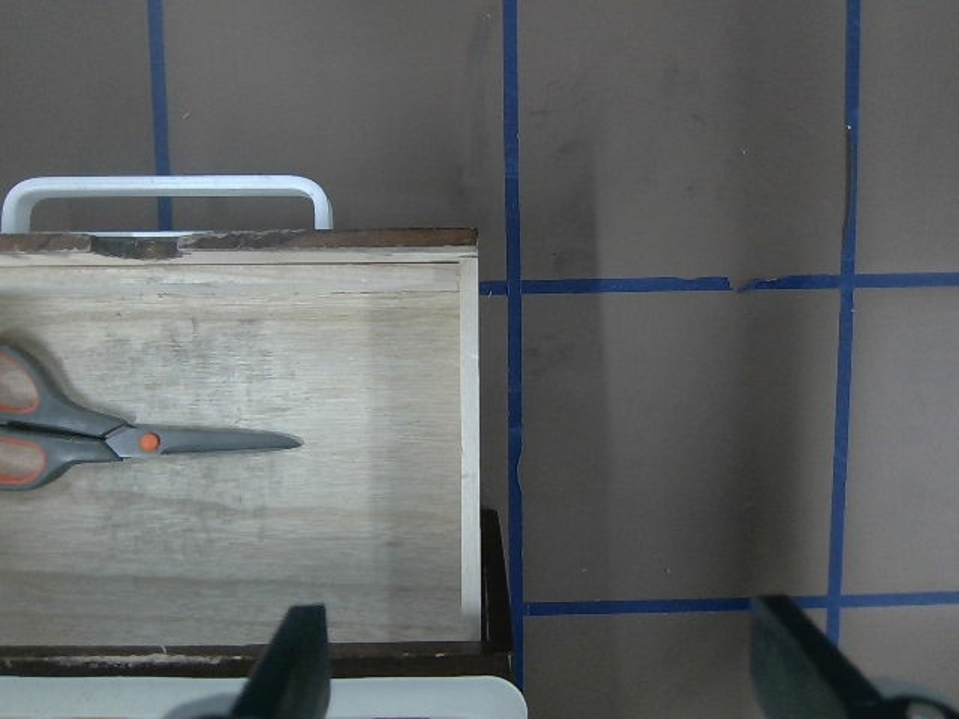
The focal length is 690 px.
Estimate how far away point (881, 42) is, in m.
0.482
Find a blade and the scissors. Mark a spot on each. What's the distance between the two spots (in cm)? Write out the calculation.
Blade: pixel (144, 441), depth ~ 37.9 cm
Scissors: pixel (48, 433), depth ~ 37.7 cm
Offset across the image ~ 5.2 cm
Depth offset = 37.9 - 37.7 = 0.2 cm
Straight-line distance = sqrt(offset across the image**2 + depth offset**2) = sqrt(5.2**2 + 0.2**2) = 5.2 cm
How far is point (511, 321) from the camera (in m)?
0.497
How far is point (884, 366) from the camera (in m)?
0.504
